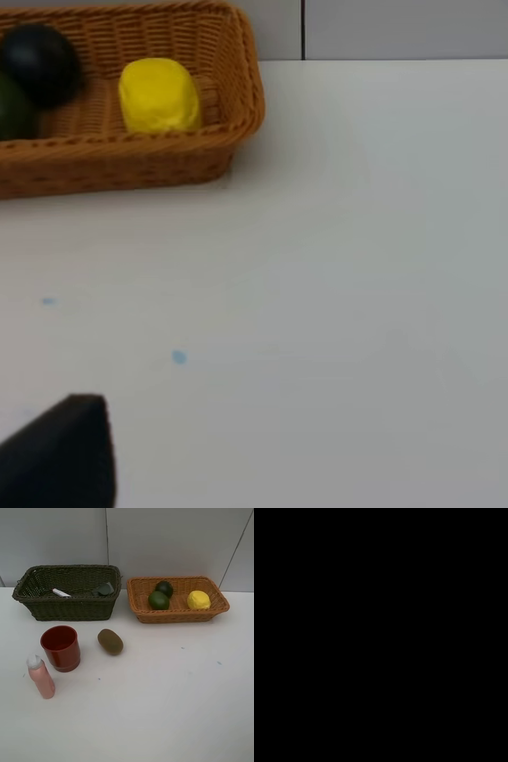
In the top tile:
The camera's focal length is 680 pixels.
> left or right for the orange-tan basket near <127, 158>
Left.
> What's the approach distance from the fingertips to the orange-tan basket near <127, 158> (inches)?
15.2 in.
